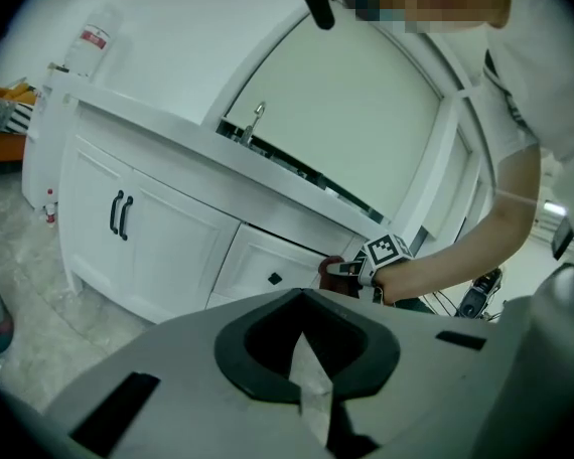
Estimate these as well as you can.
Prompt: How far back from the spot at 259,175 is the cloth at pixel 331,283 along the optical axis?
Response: approx. 0.103 m

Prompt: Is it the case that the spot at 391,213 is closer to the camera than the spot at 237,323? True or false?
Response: false

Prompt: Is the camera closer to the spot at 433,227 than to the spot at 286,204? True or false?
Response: false

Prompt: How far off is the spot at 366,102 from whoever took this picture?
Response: approx. 0.803 m

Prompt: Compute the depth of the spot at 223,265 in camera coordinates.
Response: approx. 0.367 m

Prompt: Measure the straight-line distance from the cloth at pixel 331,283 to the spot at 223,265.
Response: approx. 0.277 m

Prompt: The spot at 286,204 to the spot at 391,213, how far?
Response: approx. 1.239 m

